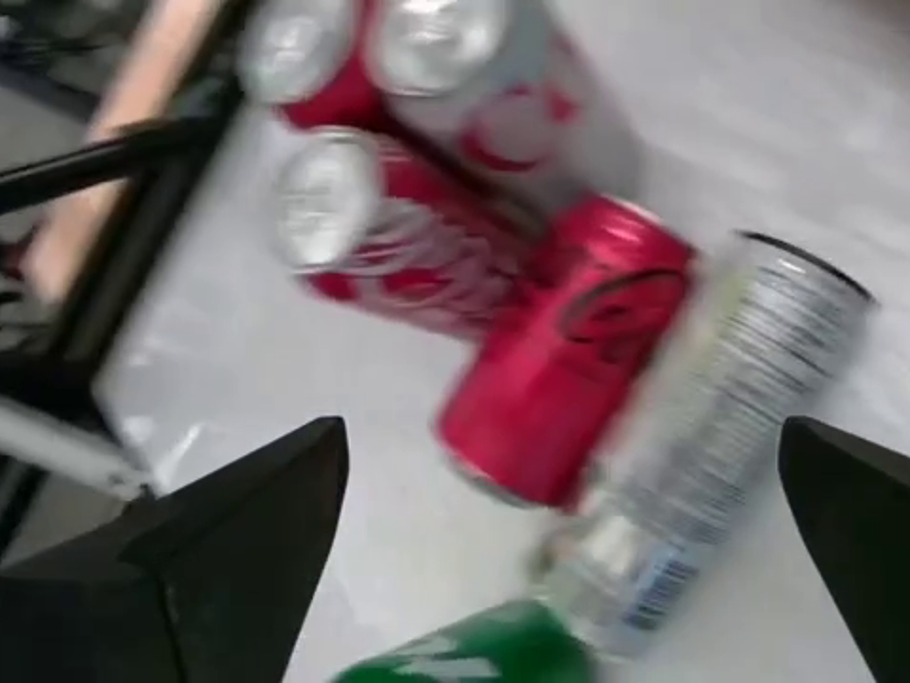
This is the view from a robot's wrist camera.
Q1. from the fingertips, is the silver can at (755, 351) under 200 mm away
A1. Yes.

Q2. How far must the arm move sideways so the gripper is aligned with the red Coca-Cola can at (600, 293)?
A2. That's 20 mm to the right.

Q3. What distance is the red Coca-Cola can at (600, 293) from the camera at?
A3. Depth: 222 mm.

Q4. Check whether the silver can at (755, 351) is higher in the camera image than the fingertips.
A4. Yes.

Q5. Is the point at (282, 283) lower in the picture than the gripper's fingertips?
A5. No.

